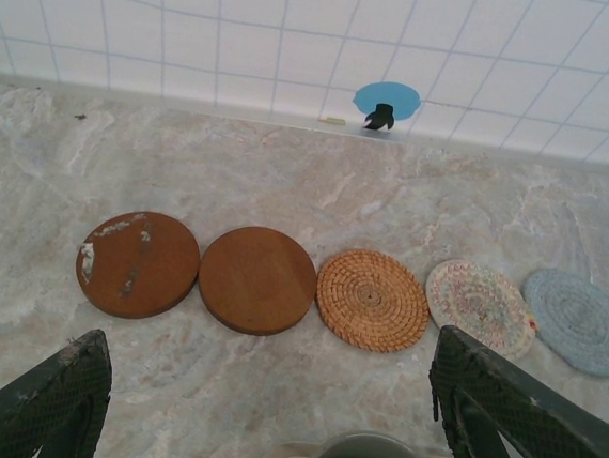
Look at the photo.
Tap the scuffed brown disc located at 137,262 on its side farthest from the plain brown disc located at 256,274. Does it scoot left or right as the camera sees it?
right
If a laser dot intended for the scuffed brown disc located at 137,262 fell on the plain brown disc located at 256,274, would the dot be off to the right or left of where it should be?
right
